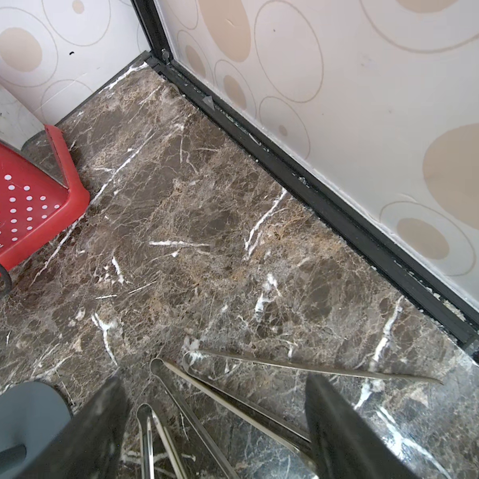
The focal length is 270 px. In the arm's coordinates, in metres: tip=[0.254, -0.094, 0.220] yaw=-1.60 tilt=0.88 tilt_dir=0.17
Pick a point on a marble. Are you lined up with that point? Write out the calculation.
Marble: at (196, 260)
Spot straight below the gripper: (261, 368)
Error right in the picture ≈ -0.074 m
Error up in the picture ≈ 0.116 m
Picture right, in the arm's axes = (cos(yaw), sin(yaw)) = (cos(-1.60), sin(-1.60)) = (-0.029, -1.000)
Picture up, in the arm's axes = (-sin(yaw), cos(yaw)) = (1.000, -0.029)
Move = error right × picture right + error up × picture up = -0.074 × (-0.029, -1.000) + 0.116 × (1.000, -0.029) = (0.118, 0.071) m
Target = tip + move = (0.254, -0.094) + (0.118, 0.071) = (0.372, -0.023) m
Distance to move = √(0.118² + 0.071²) = 0.138 m
Lined up (within 0.02 m)? 0.138 ≥ 0.02, so no
